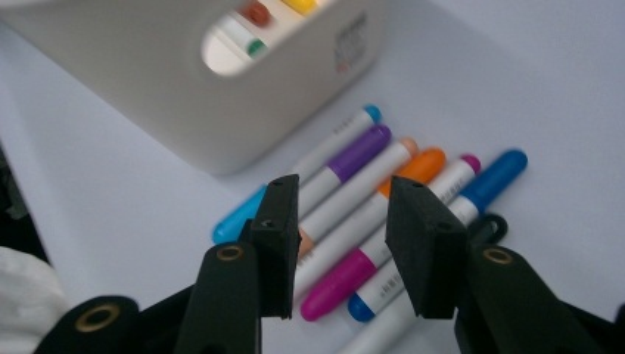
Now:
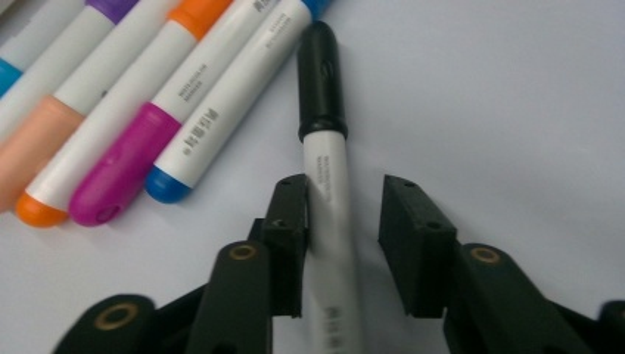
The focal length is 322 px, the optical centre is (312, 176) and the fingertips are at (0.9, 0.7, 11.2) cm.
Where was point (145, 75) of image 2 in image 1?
[357, 227]
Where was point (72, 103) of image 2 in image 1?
[309, 233]
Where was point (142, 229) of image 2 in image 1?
[334, 330]
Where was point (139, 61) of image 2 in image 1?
[354, 215]
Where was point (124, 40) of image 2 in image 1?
[346, 197]
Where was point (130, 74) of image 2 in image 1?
[348, 224]
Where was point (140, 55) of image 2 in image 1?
[354, 209]
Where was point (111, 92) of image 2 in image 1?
[333, 232]
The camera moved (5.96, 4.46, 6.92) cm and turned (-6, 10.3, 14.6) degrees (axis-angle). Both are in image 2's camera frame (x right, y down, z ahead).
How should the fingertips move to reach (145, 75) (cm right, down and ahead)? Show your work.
In image 1: (357, 227)
Lens distortion: small
Without the rotation = (357, 227) rotated by (6, -10.3, -14.6) degrees = (306, 187)
Parallax in x = 306 − 145 = 161 px
Pixels from centre = 306 − 312 = -6 px
Depth = (focal length × move right − pixels from centre × move ahead) ÷ parallax = (322 × 5.96 − (-6) × 6.92) ÷ 161 = (1919.12 − (-41.52)) ÷ 161 = 1960.64 ÷ 161 = 12.2 cm
Right of the camera = (x − centre x) × depth ÷ focal length = (145 − 312) × 12.2 ÷ 322 = -6.3 cm
Down from the camera = (y − centre y) × depth ÷ focal length = (75 − 176) × 12.2 ÷ 322 = -3.8 cm
Offset = (right, down, depth) − fingertips = (-6.3, -3.8, 12.2) − (0.9, 0.7, 11.2) = (-7.2, -4.5, 1.0) cm
Is that point where the fingertips would close? no
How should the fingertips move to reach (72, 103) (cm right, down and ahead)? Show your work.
In image 1: (309, 233)
Lens distortion: small
Without the rotation = (309, 233) rotated by (6, -10.3, -14.6) degrees = (262, 206)
Parallax in x = 262 − 72 = 190 px
Pixels from centre = 262 − 312 = -50 px
Depth = (focal length × move right − pixels from centre × move ahead) ÷ parallax = (322 × 5.96 − (-50) × 6.92) ÷ 190 = (1919.12 − (-346)) ÷ 190 = 2265.12 ÷ 190 = 11.9 cm
Right of the camera = (x − centre x) × depth ÷ focal length = (72 − 312) × 11.9 ÷ 322 = -8.9 cm
Down from the camera = (y − centre y) × depth ÷ focal length = (103 − 176) × 11.9 ÷ 322 = -2.7 cm
Offset = (right, down, depth) − fingertips = (-8.9, -2.7, 11.9) − (0.9, 0.7, 11.2) = (-9.8, -3.4, 0.7) cm
Is that point where the fingertips would close? no
